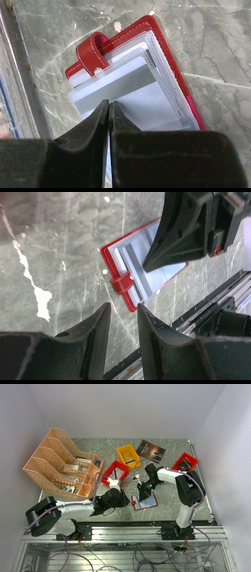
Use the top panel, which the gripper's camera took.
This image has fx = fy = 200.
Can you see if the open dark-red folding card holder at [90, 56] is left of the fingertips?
yes

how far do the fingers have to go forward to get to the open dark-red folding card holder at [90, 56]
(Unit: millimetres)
24

